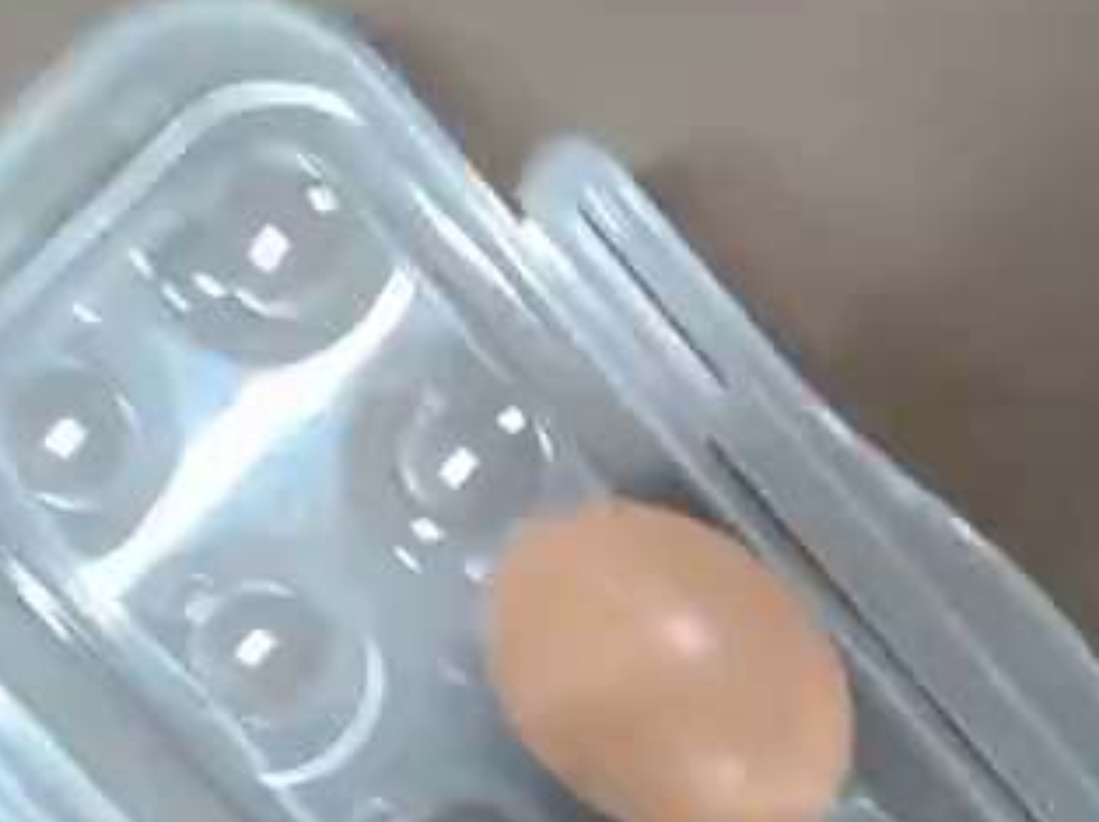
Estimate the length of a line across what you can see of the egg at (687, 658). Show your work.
Actual span ≈ 4.2 cm
Edges: (565, 781), (771, 575)
Span in the image = sqrt((771 - 565)^2 + (781 - 575)^2) = 291 px
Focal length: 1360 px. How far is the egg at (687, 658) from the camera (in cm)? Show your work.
Depth = focal length * actual span / span in the image = 1360 * 4.2 / 291 = 19.6 cm
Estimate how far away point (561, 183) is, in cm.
18.6
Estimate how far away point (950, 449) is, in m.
0.210
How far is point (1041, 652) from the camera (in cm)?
19.2
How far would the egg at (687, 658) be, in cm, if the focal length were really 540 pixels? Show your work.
Depth = focal length * actual span / span in the image = 540 * 4.2 / 291 = 7.8 cm
